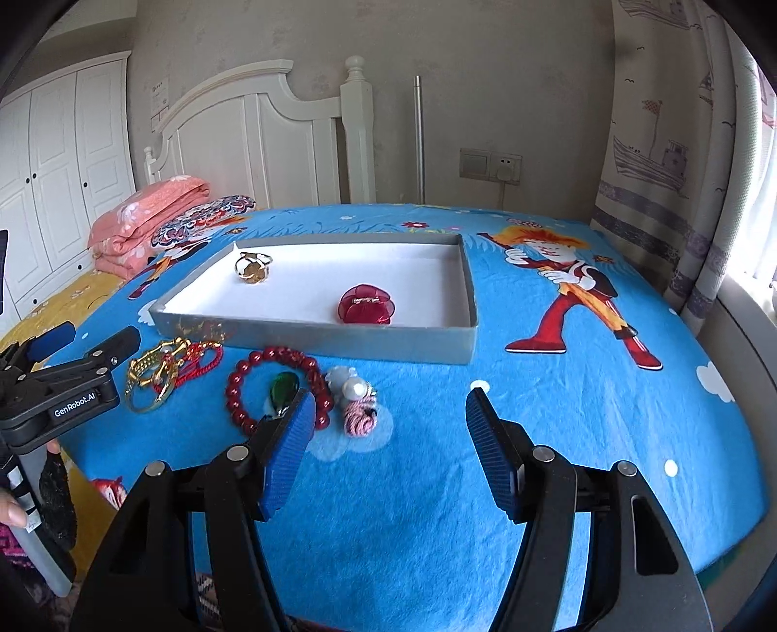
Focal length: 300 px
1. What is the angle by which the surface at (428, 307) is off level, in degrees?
2
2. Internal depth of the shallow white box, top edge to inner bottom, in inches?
1.1
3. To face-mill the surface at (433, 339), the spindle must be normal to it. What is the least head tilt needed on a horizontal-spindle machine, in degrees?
2
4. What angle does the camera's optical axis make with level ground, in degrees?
35
